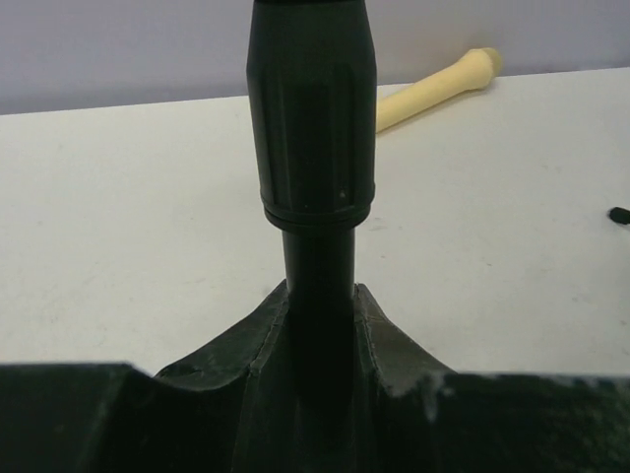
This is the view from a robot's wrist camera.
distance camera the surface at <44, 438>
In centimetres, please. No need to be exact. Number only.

3

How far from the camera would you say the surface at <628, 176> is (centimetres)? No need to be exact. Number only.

49

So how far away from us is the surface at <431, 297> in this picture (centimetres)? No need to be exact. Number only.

38

